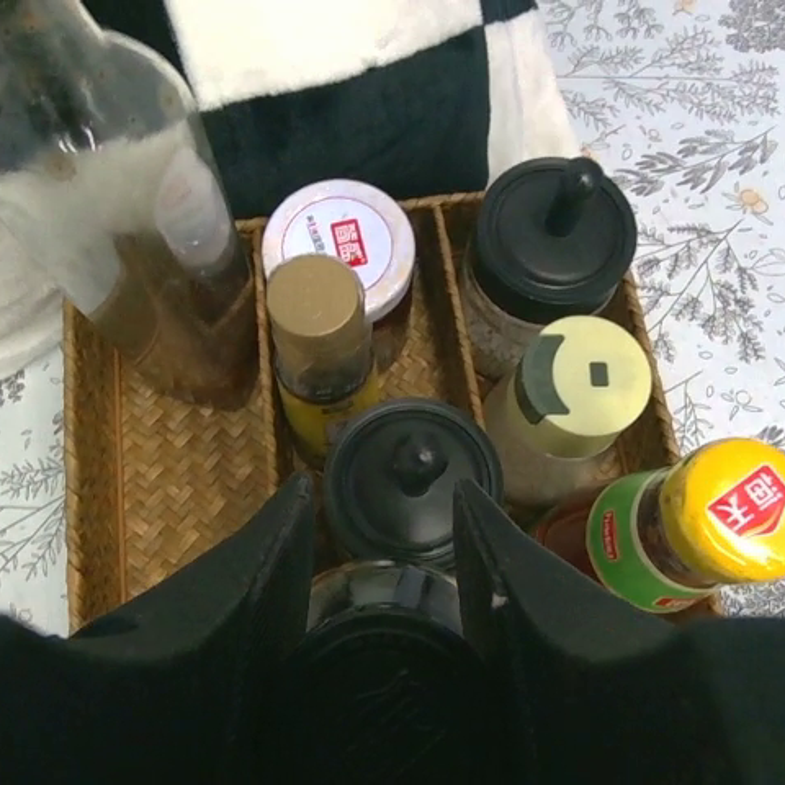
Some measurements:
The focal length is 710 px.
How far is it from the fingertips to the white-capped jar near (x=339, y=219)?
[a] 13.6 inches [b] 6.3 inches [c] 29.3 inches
[b] 6.3 inches
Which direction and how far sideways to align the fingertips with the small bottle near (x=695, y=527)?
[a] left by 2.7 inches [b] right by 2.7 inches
[b] right by 2.7 inches
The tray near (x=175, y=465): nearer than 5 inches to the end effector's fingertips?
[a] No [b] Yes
[a] No
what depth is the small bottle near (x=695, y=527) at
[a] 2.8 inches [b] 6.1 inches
[b] 6.1 inches
